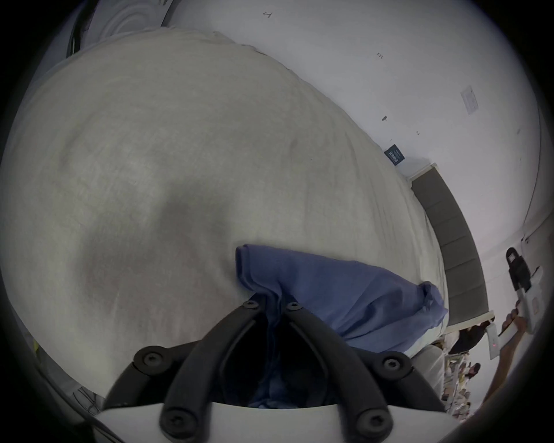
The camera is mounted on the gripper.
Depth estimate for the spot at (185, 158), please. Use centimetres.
12.3 cm
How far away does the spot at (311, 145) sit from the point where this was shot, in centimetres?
25.2 cm
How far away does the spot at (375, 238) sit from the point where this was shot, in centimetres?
25.5 cm
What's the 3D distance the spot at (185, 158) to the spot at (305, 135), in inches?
8.3 in
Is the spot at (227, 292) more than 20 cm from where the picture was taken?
no
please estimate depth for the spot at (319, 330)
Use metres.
0.063 m
